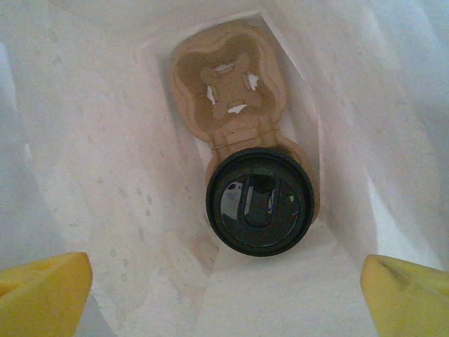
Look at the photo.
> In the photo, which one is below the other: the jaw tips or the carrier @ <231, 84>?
the jaw tips
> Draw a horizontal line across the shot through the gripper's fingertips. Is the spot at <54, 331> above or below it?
below
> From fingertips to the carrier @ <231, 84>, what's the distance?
roughly 224 mm
